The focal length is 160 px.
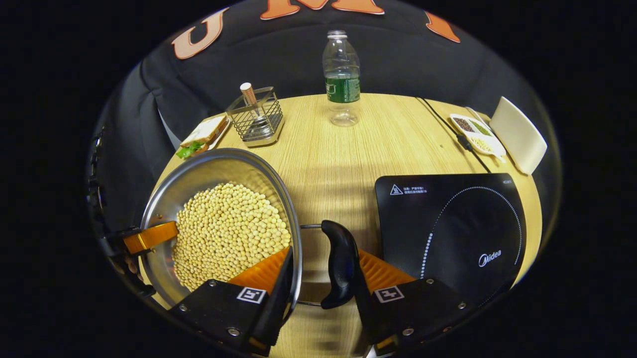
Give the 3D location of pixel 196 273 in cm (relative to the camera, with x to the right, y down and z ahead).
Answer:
(-16.1, 12.3, 15.3)

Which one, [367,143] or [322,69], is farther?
[322,69]

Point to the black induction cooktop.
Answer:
[458, 233]

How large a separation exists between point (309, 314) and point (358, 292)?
0.328 feet

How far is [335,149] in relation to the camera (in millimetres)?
264

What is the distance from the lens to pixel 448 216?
0.119 meters

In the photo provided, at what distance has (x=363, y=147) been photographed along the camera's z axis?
0.257 meters

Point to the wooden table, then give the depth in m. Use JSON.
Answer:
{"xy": [348, 159], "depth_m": 0.247}

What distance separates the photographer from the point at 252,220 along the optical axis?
0.183 meters

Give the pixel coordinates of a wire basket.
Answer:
(256, 122)

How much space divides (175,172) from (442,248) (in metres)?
0.336

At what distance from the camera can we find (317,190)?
0.223 metres

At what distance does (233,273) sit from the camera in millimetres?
155

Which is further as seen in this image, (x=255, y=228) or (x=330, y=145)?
(x=330, y=145)

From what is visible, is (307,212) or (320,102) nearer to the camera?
(307,212)

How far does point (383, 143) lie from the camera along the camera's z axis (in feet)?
0.840

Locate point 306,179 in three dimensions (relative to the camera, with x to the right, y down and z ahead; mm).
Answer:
(-11, -26, 238)

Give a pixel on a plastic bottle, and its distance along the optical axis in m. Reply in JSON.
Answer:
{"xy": [340, 74], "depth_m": 0.202}

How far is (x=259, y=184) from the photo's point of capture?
0.178m

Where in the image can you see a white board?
(517, 134)

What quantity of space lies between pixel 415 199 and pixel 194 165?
0.887 feet

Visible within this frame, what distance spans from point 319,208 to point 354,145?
14.1 cm

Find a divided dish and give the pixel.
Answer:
(476, 134)
